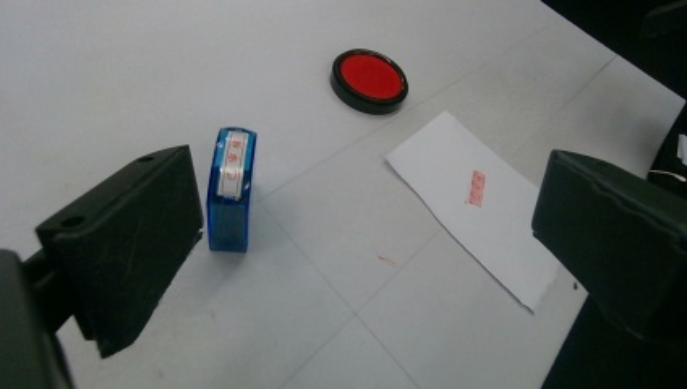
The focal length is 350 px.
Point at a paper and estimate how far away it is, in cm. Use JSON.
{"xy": [478, 195], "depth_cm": 28.0}
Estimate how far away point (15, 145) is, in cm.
19.9
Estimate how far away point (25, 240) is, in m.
0.17
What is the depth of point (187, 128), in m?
0.24
